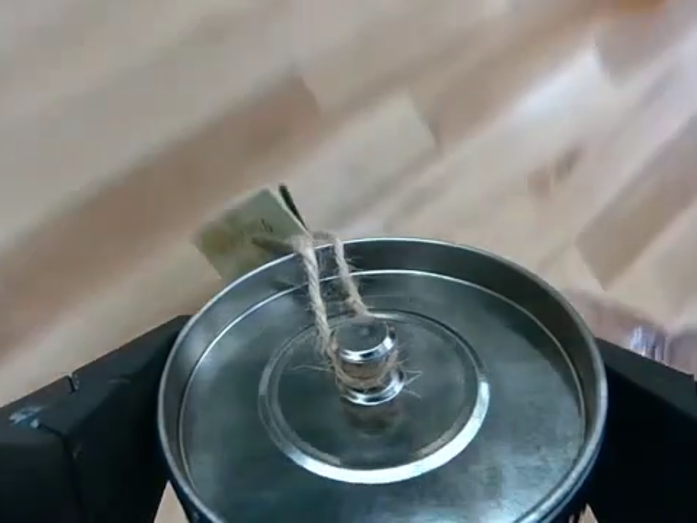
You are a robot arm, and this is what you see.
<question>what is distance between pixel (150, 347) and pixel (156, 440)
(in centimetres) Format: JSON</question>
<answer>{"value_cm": 1.7}</answer>
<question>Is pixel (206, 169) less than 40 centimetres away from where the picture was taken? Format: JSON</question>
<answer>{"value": true}</answer>
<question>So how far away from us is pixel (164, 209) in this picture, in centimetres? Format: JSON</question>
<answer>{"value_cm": 23.7}</answer>
